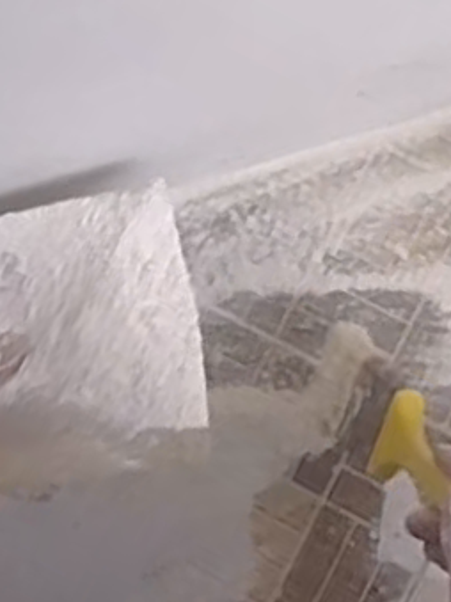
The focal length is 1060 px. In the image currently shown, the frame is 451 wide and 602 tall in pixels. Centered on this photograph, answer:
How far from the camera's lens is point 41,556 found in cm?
62.4

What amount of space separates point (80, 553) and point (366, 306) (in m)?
0.215

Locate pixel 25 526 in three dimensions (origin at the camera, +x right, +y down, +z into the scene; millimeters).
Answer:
(-112, 127, 626)

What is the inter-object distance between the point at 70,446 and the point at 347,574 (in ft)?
0.628

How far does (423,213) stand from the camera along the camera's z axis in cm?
62.1

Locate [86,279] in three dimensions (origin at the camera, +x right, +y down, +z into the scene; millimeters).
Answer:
(-65, -10, 507)

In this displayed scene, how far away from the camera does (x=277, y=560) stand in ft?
2.000

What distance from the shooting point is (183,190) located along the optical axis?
0.637 metres

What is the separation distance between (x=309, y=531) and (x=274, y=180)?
206mm

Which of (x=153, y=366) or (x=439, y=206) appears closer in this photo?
(x=153, y=366)

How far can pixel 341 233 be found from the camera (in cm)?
62.5

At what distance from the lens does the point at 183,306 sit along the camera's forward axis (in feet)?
1.690

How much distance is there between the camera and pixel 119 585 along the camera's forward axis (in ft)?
2.029

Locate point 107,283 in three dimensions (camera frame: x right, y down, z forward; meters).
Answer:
(-0.054, -0.009, 0.503)

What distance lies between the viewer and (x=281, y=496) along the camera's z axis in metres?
0.614

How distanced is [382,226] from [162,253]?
16.6 cm

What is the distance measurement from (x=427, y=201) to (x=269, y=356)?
13.1 centimetres

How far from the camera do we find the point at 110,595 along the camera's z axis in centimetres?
61.9

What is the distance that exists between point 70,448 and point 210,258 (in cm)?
16.7
